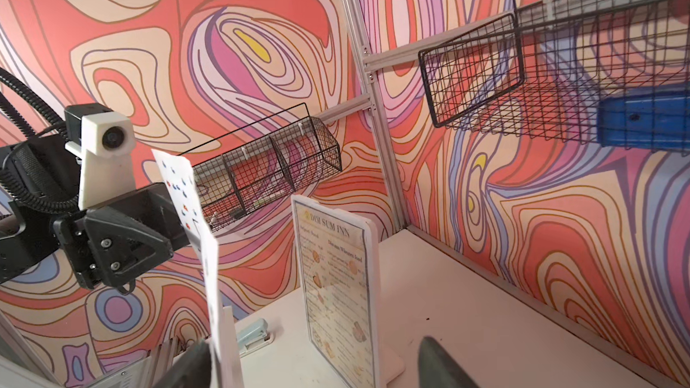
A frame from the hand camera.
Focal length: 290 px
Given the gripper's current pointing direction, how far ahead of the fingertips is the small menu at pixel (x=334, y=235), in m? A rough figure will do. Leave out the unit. 0.31
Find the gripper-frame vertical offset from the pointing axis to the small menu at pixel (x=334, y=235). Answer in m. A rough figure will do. down by 0.17
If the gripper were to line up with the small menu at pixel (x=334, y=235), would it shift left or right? right
